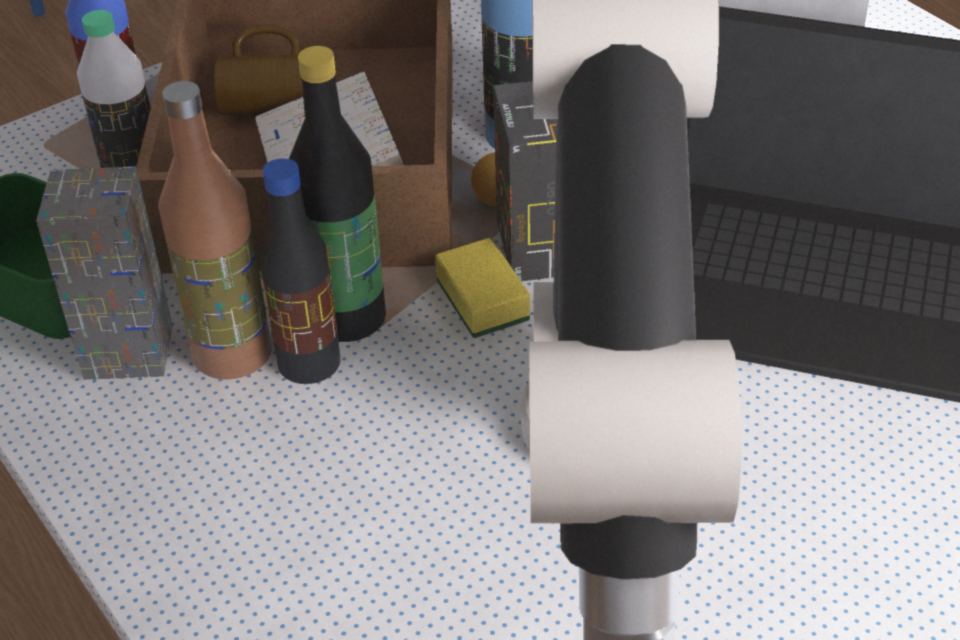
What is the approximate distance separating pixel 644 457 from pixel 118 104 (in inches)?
36.75

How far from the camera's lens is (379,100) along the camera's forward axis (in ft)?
5.72

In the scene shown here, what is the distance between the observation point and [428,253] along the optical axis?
1.53 m

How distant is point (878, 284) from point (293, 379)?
57.2 centimetres

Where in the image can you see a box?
[524, 181]

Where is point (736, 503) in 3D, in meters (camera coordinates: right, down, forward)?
(0.135, 0.097, 0.804)

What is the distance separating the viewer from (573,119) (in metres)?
0.90

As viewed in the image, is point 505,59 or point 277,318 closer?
point 277,318

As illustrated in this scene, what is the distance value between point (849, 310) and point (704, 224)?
0.18 metres

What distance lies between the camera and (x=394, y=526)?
51.29 inches

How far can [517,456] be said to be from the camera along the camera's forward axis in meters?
1.36

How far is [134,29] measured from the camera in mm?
3412

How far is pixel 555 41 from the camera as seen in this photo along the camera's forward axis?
2.978 feet

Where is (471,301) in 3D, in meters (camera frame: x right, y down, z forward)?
(-0.008, -0.018, 1.450)

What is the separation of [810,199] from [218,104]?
653mm

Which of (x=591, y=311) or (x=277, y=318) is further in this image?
(x=277, y=318)

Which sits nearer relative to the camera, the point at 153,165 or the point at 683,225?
the point at 683,225

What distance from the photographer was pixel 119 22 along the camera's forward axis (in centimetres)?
164.7
